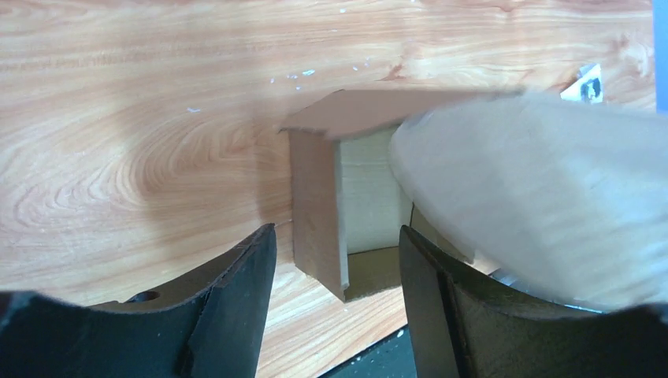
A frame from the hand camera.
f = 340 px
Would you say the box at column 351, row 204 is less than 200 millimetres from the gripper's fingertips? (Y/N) Y
